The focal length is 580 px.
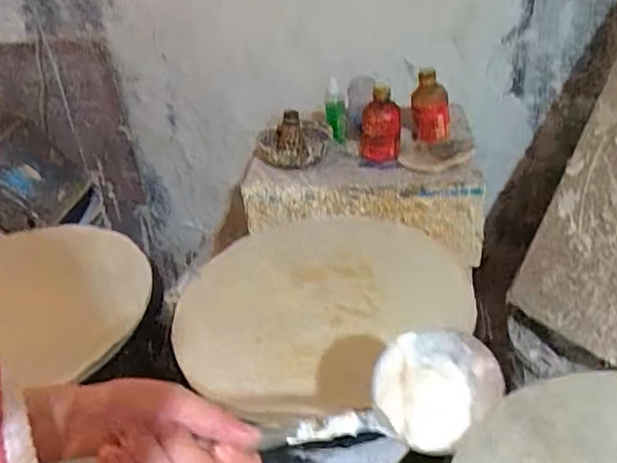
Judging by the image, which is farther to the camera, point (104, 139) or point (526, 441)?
point (104, 139)

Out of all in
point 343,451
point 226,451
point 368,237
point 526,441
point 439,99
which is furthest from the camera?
point 439,99

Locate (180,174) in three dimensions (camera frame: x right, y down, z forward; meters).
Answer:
(-0.413, -0.186, 1.890)

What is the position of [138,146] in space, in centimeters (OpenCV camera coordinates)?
(-52.3, -26.3, 180.1)

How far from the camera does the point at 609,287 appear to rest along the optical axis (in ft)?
3.823

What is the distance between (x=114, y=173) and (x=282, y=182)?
37.54 inches

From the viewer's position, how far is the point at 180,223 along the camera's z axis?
1944mm

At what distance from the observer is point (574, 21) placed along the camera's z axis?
1374 millimetres

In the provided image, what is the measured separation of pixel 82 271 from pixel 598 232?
100.0 centimetres

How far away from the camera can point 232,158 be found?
6.085 ft

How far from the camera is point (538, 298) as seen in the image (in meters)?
1.272

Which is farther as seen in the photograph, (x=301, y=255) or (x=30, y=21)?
(x=30, y=21)

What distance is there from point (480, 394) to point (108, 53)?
1.512 m

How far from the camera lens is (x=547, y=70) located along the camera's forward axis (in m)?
1.486

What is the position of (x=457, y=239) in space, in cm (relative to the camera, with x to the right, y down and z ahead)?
(26.9, 1.4, 105.5)

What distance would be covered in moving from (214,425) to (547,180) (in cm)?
155.0

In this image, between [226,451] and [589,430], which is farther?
[589,430]

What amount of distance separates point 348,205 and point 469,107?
0.706m

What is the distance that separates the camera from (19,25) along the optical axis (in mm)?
1626

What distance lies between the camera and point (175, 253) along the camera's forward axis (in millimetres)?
1984

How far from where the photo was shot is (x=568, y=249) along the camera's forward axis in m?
1.232

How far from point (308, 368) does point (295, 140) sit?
0.490 metres

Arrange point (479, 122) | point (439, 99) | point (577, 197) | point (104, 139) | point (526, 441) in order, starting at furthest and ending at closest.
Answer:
point (104, 139) > point (479, 122) > point (577, 197) > point (439, 99) > point (526, 441)
